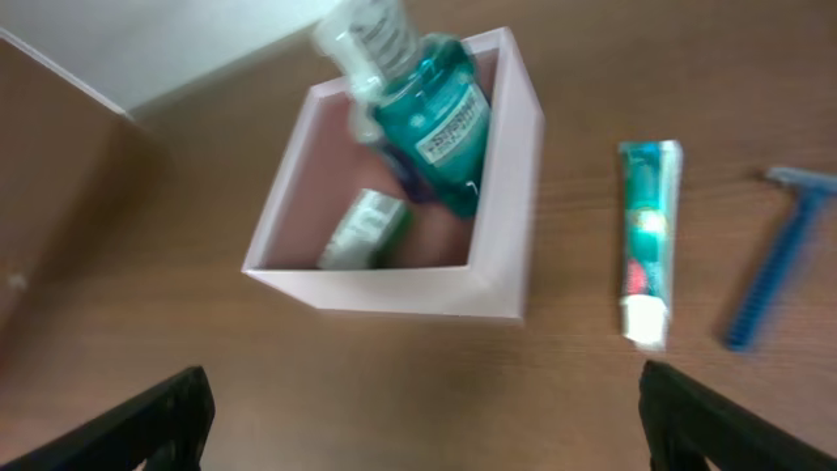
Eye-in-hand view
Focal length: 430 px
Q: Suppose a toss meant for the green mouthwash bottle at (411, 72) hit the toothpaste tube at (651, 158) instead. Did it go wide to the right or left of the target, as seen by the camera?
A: Right.
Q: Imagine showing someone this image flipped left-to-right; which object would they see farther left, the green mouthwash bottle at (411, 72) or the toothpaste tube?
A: The toothpaste tube.
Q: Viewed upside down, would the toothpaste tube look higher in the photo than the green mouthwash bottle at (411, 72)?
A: Yes.
